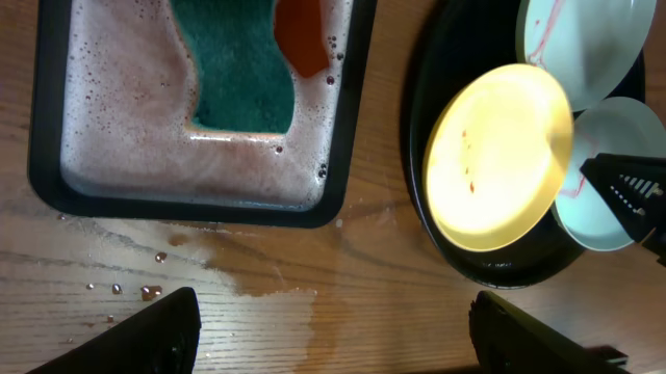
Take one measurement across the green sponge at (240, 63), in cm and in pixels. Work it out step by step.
True size ≈ 5.7 cm
Opposite edges: (198, 72), (282, 56)
Apparent size = sqrt((282 - 198)^2 + (72 - 56)^2) = 86 px
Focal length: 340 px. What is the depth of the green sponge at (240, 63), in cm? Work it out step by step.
Distance = focal length * true size / apparent size = 340 * 5.7 / 86 = 22.5 cm
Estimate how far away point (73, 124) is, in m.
0.20
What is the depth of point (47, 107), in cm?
19.6
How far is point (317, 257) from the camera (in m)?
0.30
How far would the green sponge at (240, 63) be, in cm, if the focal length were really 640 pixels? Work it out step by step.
Distance = focal length * true size / apparent size = 640 * 5.7 / 86 = 42.4 cm
